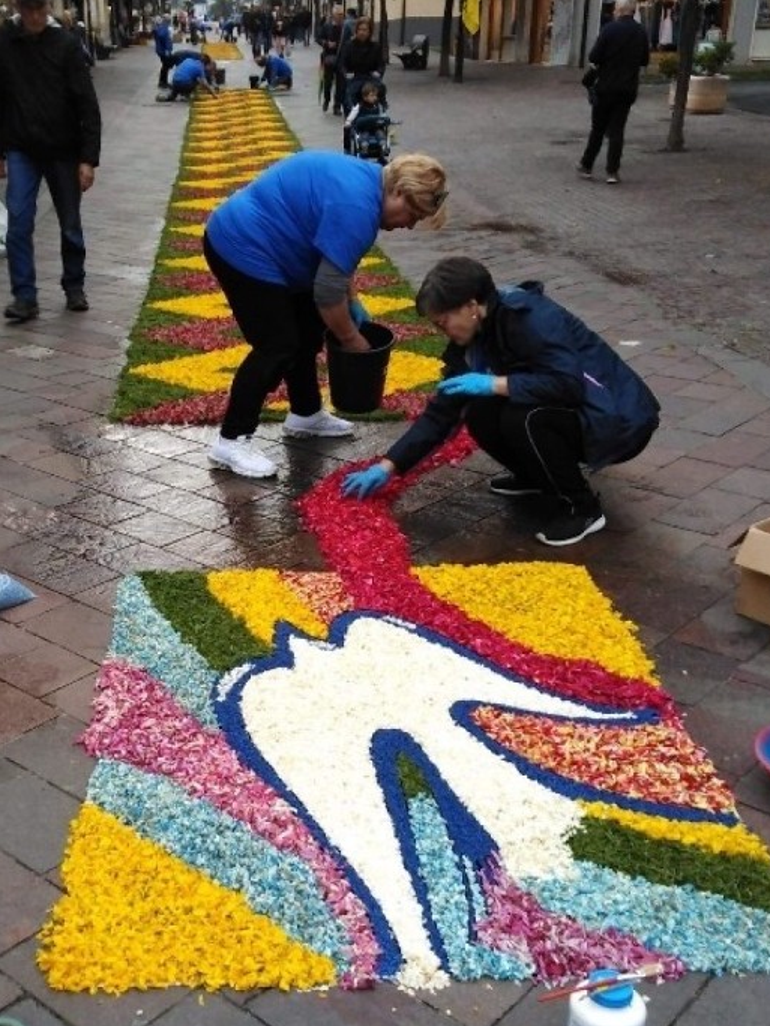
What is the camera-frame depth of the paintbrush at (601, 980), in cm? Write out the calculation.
Edges: (539, 996), (664, 971)
Actual size across the line of sight ≈ 26.6 cm
Apparent size = √((664 − 539)² + (996 − 971)²) = 127 px
Focal length ≈ 1210 px
Distance = focal length × actual size ÷ apparent size = 1210 × 26.6 ÷ 127 = 253.4 cm
